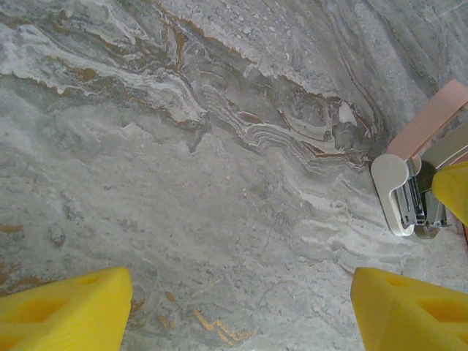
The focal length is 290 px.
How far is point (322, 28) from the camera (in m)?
0.217
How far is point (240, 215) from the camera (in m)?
0.141
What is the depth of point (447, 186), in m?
0.177
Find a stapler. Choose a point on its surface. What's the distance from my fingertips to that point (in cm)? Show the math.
Where the fingertips would meet: at (241, 283), depth ≈ 9.3 cm
Stapler: at (402, 173), depth ≈ 19.9 cm
Ahead = object depth − fingertip depth = 19.9 − 9.3 = 10.6 cm
Right of the fingertips ≈ 11.4 cm
Down from the fingertips ≈ -3.7 cm
Straight-line distance = √(ahead² + right² + down²) = √(10.6² + 11.4² + (-3.7)²) = 16.0 cm
